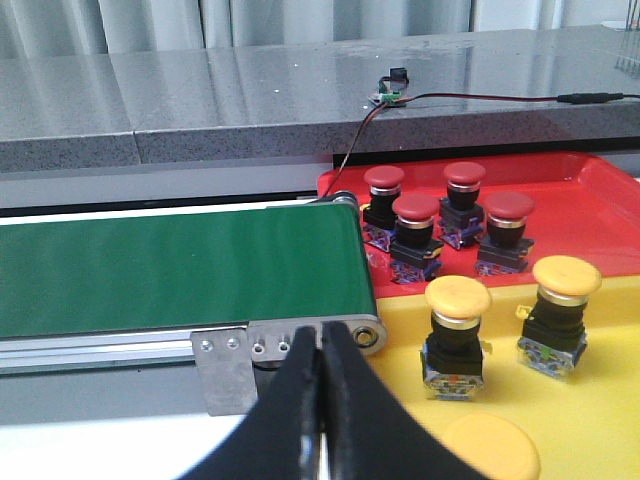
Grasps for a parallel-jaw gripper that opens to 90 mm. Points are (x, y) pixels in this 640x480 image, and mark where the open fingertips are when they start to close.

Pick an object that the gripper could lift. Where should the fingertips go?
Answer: [[404, 342], [502, 322]]

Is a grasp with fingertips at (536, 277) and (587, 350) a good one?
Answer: Yes

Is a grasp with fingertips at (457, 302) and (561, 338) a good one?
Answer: No

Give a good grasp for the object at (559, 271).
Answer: [[511, 291], [608, 334]]

